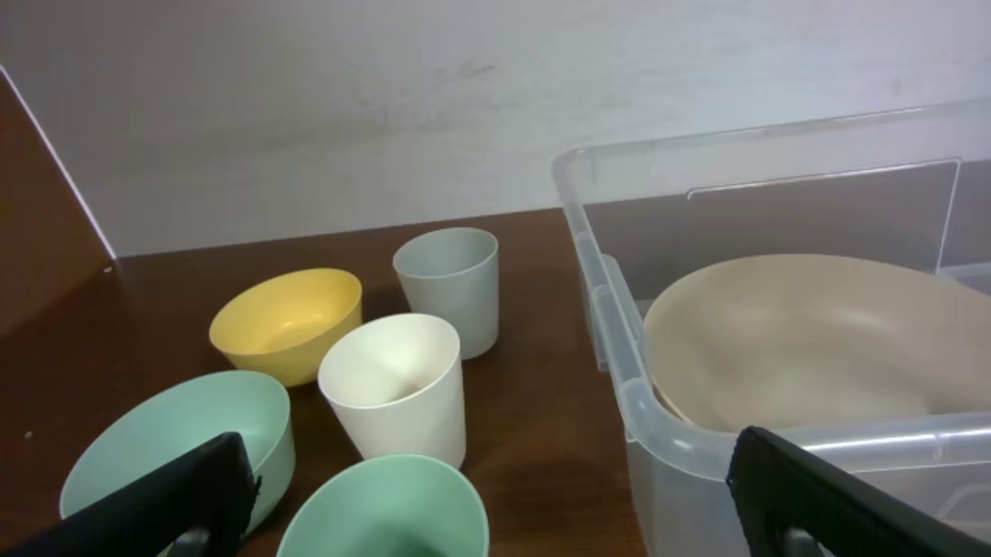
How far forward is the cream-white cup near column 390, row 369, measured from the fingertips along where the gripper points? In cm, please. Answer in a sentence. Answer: Measured along the approach axis, the fingertips are short of the cream-white cup near column 390, row 369 by 18.3 cm.
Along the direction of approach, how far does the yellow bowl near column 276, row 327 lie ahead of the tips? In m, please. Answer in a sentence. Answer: Only counting the approach direction, the yellow bowl near column 276, row 327 is forward of the fingertip plane by 0.309 m.
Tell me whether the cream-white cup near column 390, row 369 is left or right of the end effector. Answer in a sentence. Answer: The cream-white cup near column 390, row 369 is positioned to the gripper's left.
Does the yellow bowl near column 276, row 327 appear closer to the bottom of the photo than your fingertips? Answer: No.
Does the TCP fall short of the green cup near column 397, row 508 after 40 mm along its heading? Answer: Yes
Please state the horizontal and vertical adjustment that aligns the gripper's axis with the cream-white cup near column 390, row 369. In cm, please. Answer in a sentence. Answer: To line the gripper up with the cream-white cup near column 390, row 369 in its own frame, it should move 6.5 cm left and 11.3 cm down.
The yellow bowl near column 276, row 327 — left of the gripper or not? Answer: Yes
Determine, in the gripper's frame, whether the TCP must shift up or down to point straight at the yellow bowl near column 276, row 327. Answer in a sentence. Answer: To aim directly at the yellow bowl near column 276, row 327, the end effector must shift, in its own frame, down.
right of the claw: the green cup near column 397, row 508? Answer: No
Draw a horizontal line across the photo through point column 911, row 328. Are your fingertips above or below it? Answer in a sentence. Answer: The fingertips appear below point column 911, row 328 in the photo.
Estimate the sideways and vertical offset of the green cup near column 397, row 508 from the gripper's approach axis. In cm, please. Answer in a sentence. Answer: Aligning the claw with the green cup near column 397, row 508 in the gripper's own frame takes 4.2 cm left and 11.0 cm down.
